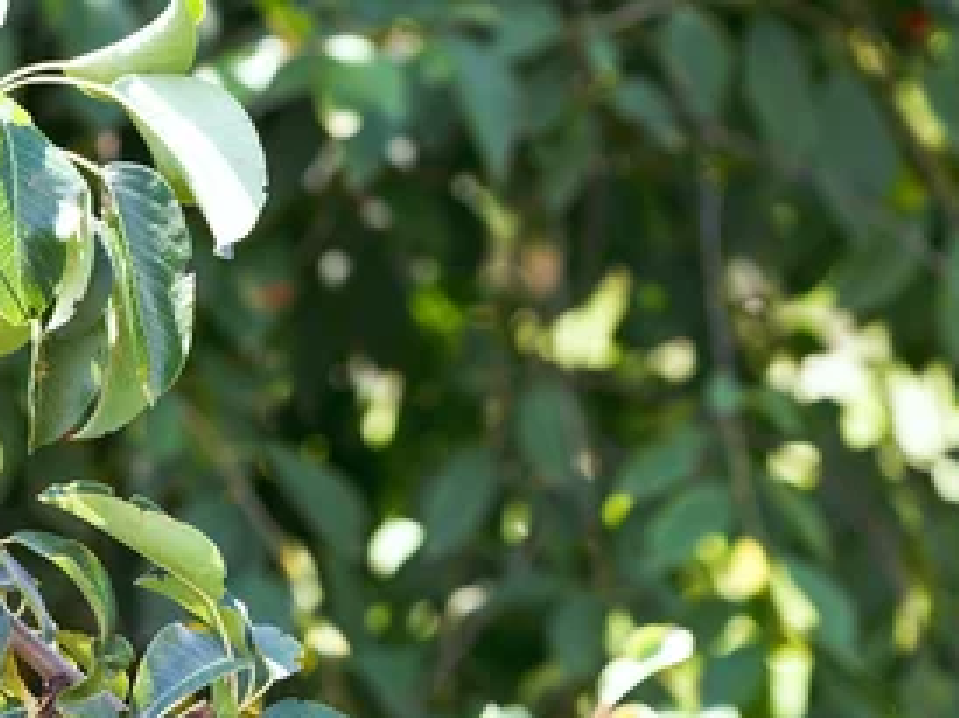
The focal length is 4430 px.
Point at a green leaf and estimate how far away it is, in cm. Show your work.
Location: (19, 218)
Edge pixels: (15, 320), (22, 124)
Size in pixels = sqrt((22 - 15)^2 + (320 - 124)^2) = 196 px
Real size: about 8.0 cm
Distance from the camera = focal length * real size / size in pixels = 4430 * 8.0 / 196 = 180.8 cm
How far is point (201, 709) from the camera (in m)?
1.861
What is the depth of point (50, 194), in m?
1.804
